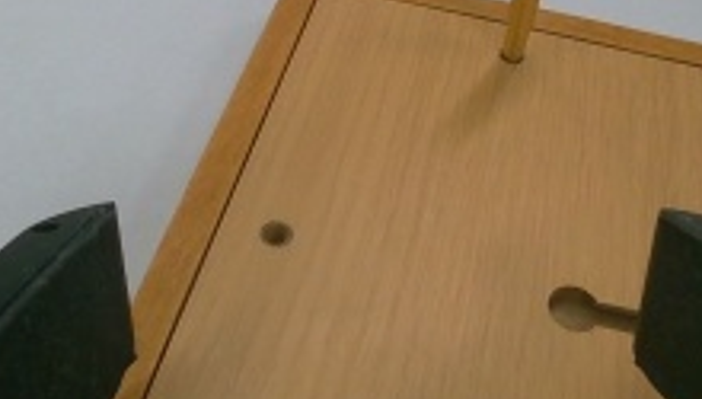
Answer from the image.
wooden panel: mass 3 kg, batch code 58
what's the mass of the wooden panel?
The wooden panel's mass is 3 kg.
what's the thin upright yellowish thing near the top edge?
It's a wooden peg or dowel standing in a hole.
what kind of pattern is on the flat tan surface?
It has a fine, streaky wood grain.
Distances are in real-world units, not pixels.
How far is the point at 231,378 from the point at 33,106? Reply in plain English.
approx 4.0 in
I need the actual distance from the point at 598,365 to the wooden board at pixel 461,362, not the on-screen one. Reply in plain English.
About 1.0 in, straight-line.
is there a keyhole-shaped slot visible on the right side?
Yes, there is.
